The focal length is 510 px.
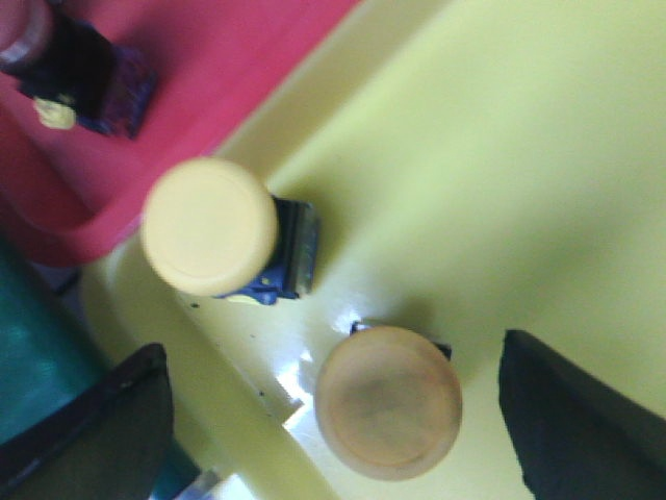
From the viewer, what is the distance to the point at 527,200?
0.202 metres

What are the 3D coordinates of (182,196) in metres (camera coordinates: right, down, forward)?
(-0.041, -0.011, 0.142)

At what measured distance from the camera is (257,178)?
0.143 metres

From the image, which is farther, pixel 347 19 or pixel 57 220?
pixel 57 220

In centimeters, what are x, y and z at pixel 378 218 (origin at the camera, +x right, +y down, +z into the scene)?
(2.0, -0.8, 21.1)

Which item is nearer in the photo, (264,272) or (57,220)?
(264,272)

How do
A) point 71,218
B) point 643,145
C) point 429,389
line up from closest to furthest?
point 429,389, point 643,145, point 71,218

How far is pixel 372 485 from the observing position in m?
0.199

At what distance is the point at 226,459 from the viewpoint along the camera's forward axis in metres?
0.181

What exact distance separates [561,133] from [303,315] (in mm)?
125

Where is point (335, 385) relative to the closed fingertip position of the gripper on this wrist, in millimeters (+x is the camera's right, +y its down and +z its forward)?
(-2, 6, 16)

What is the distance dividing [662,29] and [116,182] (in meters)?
0.233

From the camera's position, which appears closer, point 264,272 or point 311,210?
point 264,272

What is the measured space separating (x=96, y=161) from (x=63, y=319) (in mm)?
93

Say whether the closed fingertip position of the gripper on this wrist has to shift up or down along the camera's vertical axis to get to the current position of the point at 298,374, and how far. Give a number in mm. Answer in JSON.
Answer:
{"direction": "down", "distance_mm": 24}

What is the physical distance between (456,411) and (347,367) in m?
0.029

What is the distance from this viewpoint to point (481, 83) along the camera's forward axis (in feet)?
0.691

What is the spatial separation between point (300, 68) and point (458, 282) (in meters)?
0.102

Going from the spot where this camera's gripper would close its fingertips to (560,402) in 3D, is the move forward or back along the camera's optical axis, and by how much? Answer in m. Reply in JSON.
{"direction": "back", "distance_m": 0.027}

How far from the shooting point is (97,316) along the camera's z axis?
19.5 centimetres

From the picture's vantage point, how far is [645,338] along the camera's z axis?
0.619 feet

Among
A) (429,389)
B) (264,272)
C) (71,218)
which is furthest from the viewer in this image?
(71,218)

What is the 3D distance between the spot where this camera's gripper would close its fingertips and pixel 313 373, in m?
0.095

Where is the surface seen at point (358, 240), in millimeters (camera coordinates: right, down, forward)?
(12, 1, 211)

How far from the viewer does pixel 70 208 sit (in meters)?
0.224

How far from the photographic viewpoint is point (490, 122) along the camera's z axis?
208mm

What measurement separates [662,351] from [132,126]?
0.230 m
